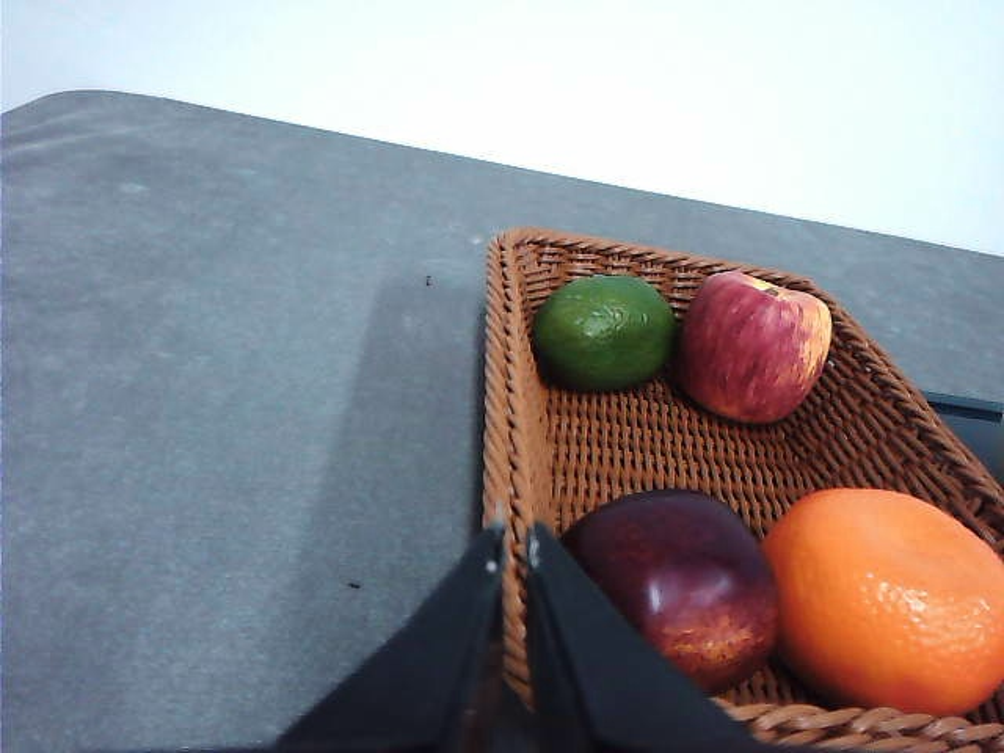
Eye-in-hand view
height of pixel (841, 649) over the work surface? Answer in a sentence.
It's 0.049 m up.
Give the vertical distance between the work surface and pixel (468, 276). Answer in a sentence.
Its height is 0.000 m.
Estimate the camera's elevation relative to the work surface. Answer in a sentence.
The camera is at 0.208 m.
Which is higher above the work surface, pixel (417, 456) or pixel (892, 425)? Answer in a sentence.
Pixel (892, 425) is higher.
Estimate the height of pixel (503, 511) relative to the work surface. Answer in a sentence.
Its height is 0.064 m.
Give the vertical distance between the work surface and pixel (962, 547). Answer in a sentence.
It's 0.073 m up.
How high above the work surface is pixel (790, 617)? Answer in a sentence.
Its height is 0.045 m.
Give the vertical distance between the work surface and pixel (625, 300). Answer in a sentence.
It's 0.065 m up.
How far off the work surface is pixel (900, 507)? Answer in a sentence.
Its height is 0.070 m.
